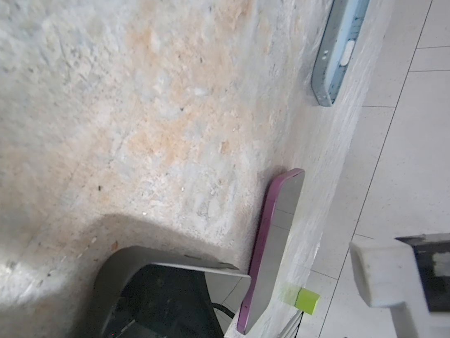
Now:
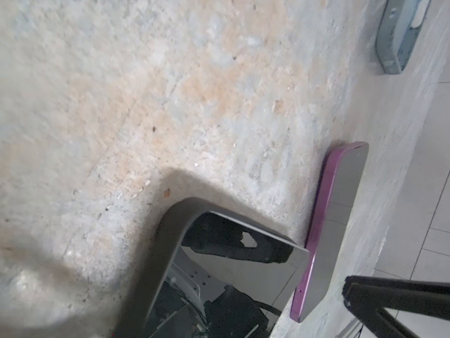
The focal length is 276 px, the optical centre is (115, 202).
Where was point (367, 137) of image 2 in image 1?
[304, 161]
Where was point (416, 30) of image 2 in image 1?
[344, 67]
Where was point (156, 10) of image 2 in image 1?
[100, 73]
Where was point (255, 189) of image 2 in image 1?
[203, 225]
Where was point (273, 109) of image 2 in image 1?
[220, 150]
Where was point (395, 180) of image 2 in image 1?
[327, 193]
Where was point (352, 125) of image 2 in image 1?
[291, 153]
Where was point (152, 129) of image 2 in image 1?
[98, 188]
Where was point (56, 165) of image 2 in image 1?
out of view
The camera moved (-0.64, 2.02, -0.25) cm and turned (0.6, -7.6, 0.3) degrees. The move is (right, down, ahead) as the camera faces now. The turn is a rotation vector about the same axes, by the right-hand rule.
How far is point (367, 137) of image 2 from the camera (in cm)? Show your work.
Match in image 1: (304, 161)
Lens distortion: small
Corrected for the turn = (304, 161) rotated by (-0.6, 7.6, -0.3) degrees = (363, 158)
Shift in y = 158 - 137 = 21 px
Pixels from centre = 158 - 202 = -44 px
Depth = (focal length * move down - pixels from centre * move ahead) / shift = (276 * 2.02 - (-44) * (-0.25)) / 21 = (557.52 - 11) / 21 = 546.52 / 21 = 26.0 cm
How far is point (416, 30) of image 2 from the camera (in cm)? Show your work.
Match in image 1: (344, 67)
Lens distortion: small, but non-square pixels can throw off triangulation
Depth by eye ≈ 24.4 cm
